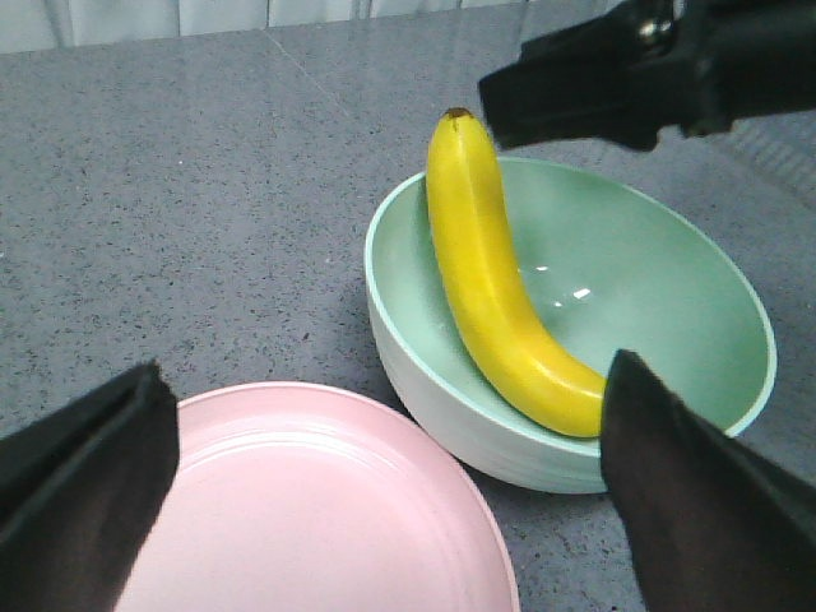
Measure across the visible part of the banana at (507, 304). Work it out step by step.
Physical size ≈ 16.3 cm
Opposite edges: (430, 142), (569, 435)
Size in the image = √((569 − 430)² + (435 − 142)²) = 324 px
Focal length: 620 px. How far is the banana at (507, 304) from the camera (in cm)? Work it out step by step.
Distance from the camera = focal length × physical size ÷ size in the image = 620 × 16.3 ÷ 324 = 31.2 cm
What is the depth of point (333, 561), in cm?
27.6
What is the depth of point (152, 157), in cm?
46.7
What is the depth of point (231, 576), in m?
0.264
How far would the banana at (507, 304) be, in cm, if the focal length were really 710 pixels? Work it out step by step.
Distance from the camera = focal length × physical size ÷ size in the image = 710 × 16.3 ÷ 324 = 35.7 cm
